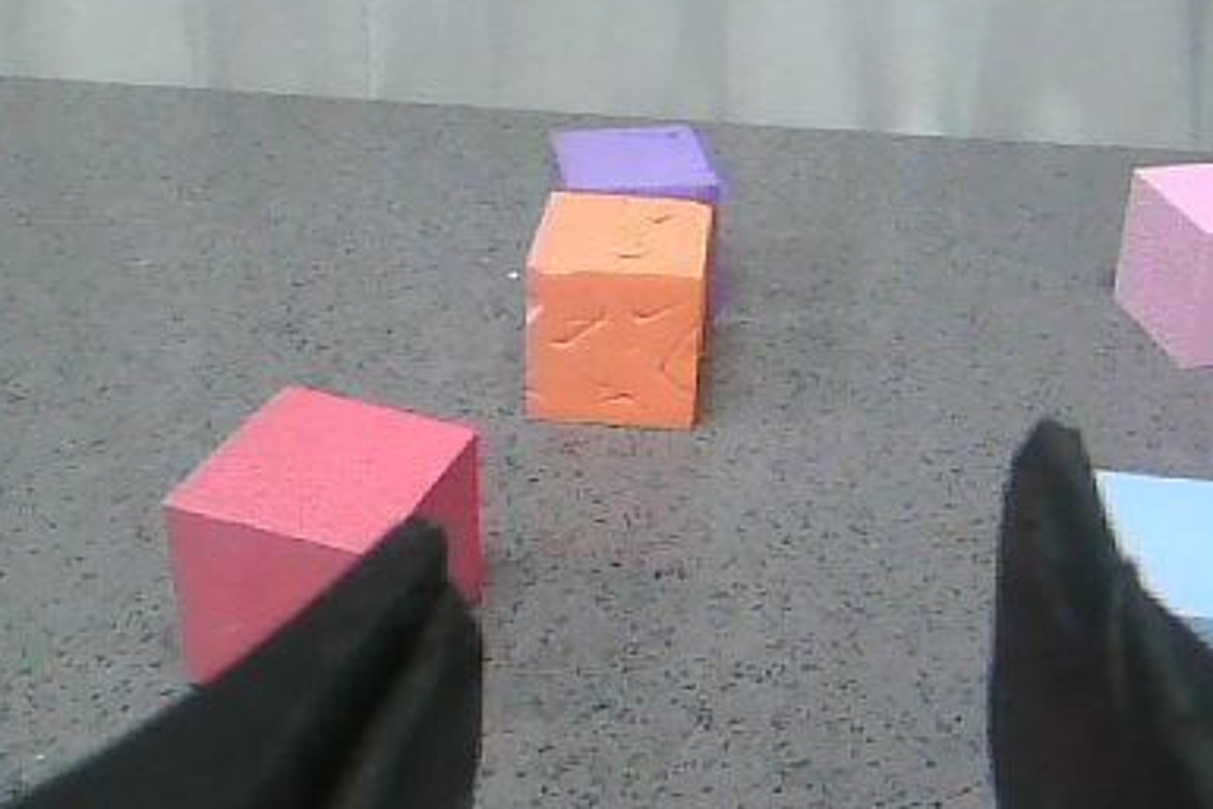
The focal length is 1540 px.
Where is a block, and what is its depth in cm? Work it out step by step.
Position in the image: (319, 473)
Endpoints: (172, 557), (477, 467)
Size in the image = √((477 − 172)² + (557 − 467)²) = 318 px
True size ≈ 8.1 cm
Distance = focal length × true size ÷ size in the image = 1540 × 8.1 ÷ 318 = 39.2 cm
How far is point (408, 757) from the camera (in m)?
0.10
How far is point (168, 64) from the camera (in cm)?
80.7
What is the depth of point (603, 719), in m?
0.42
